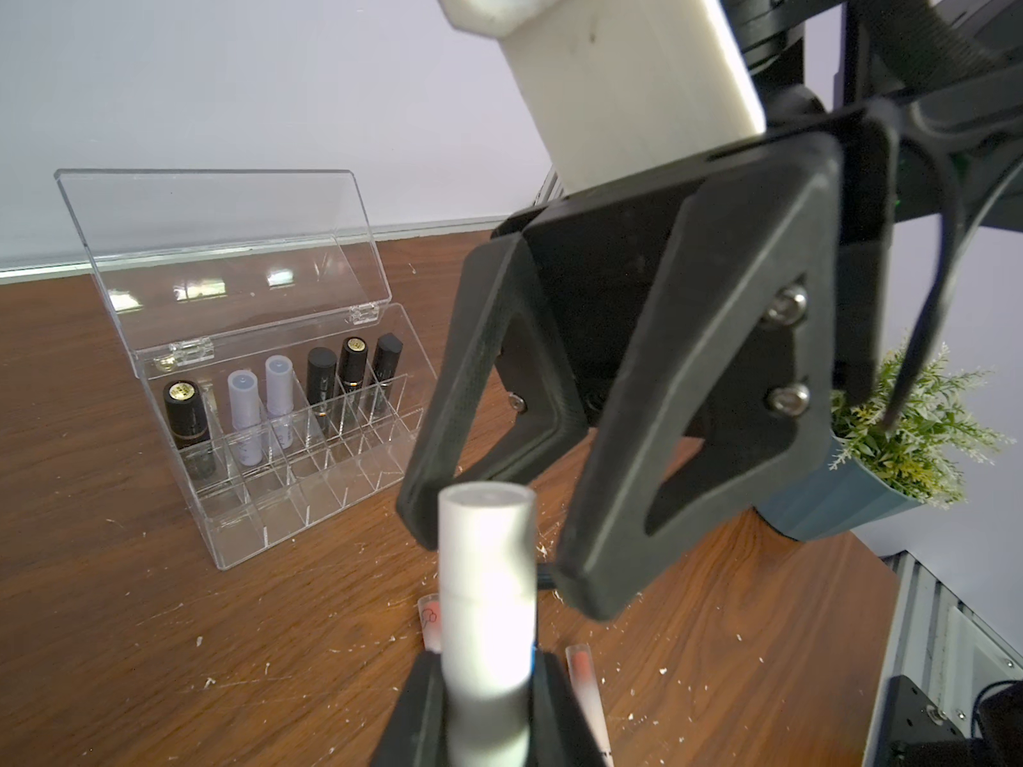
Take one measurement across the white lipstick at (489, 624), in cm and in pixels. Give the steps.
True size ≈ 1.7 cm
Edge pixels: (441, 624), (536, 624)
Size in pixels = 536 - 441 = 95 px
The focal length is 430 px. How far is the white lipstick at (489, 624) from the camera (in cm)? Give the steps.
Depth = focal length · true size / size in pixels = 430 · 1.7 / 95 = 7.7 cm
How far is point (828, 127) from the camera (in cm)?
8.6
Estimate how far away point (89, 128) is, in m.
0.356
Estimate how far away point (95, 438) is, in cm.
30.9
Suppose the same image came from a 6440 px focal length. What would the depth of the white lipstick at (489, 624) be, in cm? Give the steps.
Depth = focal length · true size / size in pixels = 6440 · 1.7 / 95 = 115.2 cm
